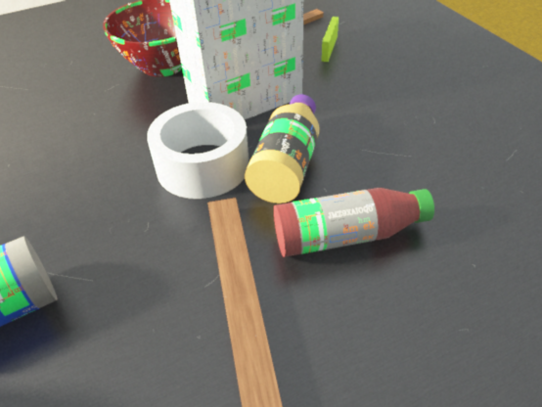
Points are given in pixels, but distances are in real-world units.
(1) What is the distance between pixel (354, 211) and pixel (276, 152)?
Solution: about 3.9 inches
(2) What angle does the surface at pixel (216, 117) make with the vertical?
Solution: about 0 degrees
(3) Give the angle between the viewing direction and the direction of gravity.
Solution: about 45 degrees
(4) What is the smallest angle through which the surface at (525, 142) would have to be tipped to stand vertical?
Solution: about 90 degrees
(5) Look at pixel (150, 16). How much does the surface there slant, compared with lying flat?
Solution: about 67 degrees
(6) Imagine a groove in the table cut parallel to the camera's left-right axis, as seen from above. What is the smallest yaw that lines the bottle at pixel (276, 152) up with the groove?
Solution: about 74 degrees
